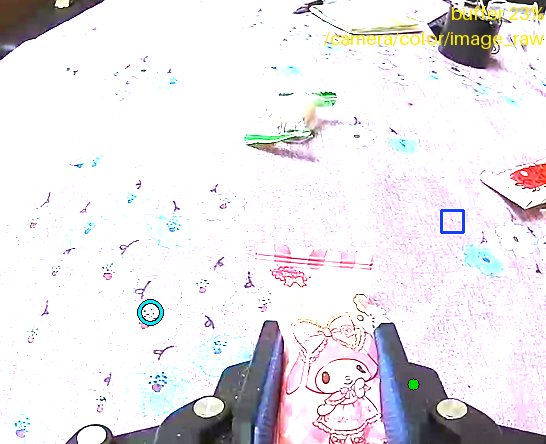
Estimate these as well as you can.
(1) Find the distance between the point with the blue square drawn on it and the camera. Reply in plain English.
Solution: It's roughly 18.5 centimeters from the lens.
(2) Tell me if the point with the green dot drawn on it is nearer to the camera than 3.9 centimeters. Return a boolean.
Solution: False
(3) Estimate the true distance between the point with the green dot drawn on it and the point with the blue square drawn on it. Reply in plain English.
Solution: Somewhere around 12.4 centimeters.
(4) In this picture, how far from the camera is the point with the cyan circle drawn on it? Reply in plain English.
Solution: Looks like 14.2 centimeters.
